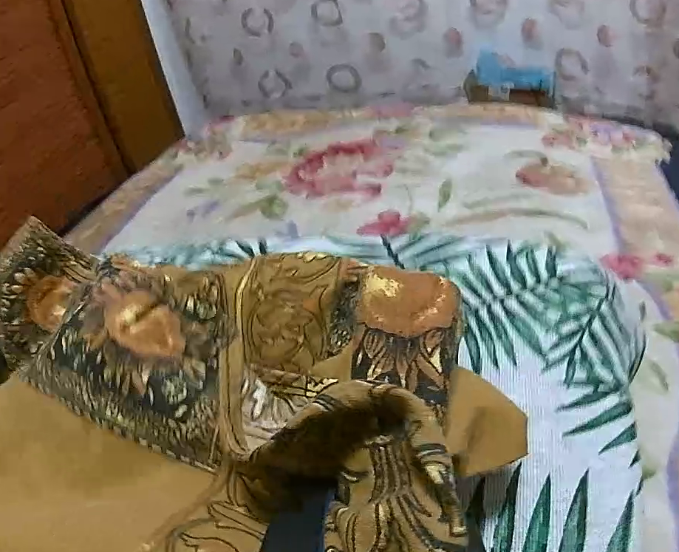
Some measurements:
Query: Compared to the surface at (511, 77), how much farther from the lens is the surface at (154, 46) (m)? Reply in plain English.
Result: The distance from the camera to the surface at (154, 46) exceeds that to the surface at (511, 77) by 0.43 m.
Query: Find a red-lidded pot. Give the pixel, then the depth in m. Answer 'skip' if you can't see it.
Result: skip
Query: How much distance separates the camera from the surface at (323, 89) (m)? Reply in plain English.
Result: The camera's distance to the surface at (323, 89) comes out to 1.85 m.
Query: Quick one: the surface at (520, 26) nearer the lens than the floral blanket at pixel (448, 173)? True or false? Answer 'skip' if you can't see it.
Result: False
Query: Any small blue box in view? True or false?
Result: True
